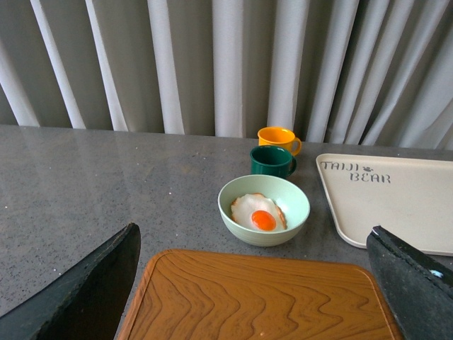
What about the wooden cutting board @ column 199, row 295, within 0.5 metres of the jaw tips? yes
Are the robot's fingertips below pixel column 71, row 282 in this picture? no
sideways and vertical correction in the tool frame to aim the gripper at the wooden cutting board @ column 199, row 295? left 0.039 metres, down 0.209 metres
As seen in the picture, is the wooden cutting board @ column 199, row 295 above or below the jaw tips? below
